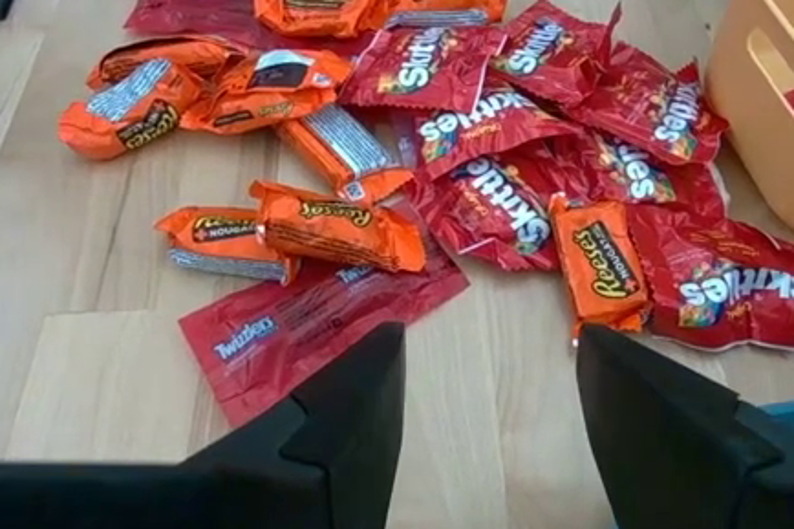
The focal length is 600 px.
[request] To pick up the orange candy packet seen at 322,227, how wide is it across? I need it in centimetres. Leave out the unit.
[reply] 2.5
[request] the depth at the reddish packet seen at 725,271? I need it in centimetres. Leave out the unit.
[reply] 24.1
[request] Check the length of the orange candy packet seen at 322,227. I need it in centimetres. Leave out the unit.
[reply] 7.0
